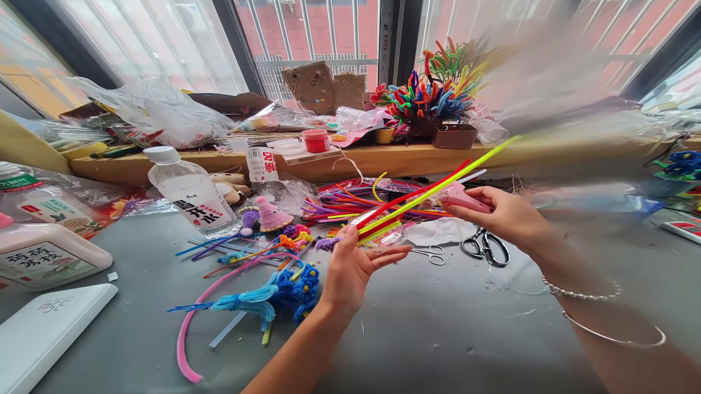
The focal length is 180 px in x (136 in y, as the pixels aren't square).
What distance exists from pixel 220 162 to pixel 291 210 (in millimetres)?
290

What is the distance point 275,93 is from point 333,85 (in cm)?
30.4

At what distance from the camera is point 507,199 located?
0.190 metres

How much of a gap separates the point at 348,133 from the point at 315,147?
251mm

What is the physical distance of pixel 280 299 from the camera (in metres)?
0.244

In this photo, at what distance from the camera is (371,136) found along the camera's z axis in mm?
532

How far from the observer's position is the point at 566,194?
40.1 cm

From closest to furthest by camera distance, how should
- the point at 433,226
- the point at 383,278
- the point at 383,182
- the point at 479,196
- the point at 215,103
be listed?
1. the point at 479,196
2. the point at 383,278
3. the point at 433,226
4. the point at 383,182
5. the point at 215,103

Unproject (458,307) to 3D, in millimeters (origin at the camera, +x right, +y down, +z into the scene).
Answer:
(146, 197, 245)

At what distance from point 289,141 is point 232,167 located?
0.617 feet

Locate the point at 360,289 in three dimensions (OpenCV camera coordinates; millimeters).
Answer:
(11, 131, 201)

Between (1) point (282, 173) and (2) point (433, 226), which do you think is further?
(1) point (282, 173)

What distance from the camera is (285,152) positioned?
1.456ft

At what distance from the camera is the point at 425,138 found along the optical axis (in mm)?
591

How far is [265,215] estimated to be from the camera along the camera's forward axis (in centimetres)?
36.4

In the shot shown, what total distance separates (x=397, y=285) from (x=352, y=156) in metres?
0.388

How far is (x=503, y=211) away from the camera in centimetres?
18.5

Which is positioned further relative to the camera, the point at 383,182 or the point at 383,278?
the point at 383,182

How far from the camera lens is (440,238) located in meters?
0.346

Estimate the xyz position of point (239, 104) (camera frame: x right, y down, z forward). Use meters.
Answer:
(-0.441, -0.496, 0.744)

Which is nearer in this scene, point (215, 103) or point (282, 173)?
point (282, 173)

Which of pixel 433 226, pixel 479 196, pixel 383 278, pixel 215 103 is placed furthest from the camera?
pixel 215 103

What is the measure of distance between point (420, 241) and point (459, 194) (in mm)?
162
